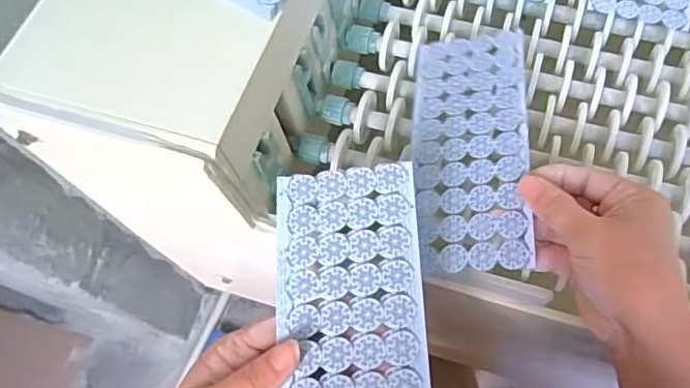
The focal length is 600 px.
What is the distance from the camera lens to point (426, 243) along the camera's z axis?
1.224 feet

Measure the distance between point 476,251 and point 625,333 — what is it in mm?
94

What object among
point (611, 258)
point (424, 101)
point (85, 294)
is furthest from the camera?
point (85, 294)

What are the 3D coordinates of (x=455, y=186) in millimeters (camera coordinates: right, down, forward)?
(73, -5, 383)

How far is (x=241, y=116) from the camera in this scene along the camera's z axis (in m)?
0.360

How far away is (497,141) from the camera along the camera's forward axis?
38.7 centimetres

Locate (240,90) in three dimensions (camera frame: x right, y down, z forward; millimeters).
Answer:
(-58, -60, 355)

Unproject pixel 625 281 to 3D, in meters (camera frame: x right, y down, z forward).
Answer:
(0.147, 0.046, 0.302)

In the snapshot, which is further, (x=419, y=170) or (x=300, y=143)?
(x=300, y=143)

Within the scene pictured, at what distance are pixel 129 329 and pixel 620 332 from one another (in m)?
1.248

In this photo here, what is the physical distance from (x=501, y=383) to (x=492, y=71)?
38.54 inches

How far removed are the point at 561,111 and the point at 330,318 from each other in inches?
9.53

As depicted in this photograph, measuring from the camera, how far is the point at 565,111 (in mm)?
445

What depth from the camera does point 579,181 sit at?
35.6cm

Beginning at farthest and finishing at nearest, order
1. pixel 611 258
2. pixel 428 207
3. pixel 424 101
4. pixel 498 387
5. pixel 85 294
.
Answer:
pixel 498 387 → pixel 85 294 → pixel 424 101 → pixel 428 207 → pixel 611 258

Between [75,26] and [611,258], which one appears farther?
[75,26]

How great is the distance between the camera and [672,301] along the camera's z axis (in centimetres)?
29.3

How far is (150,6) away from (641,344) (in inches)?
13.48

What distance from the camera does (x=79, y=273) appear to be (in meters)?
0.948

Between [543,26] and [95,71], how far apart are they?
0.331 meters

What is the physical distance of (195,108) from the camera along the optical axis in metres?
0.356

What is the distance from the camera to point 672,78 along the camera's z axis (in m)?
0.442

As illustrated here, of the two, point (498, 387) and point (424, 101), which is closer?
point (424, 101)
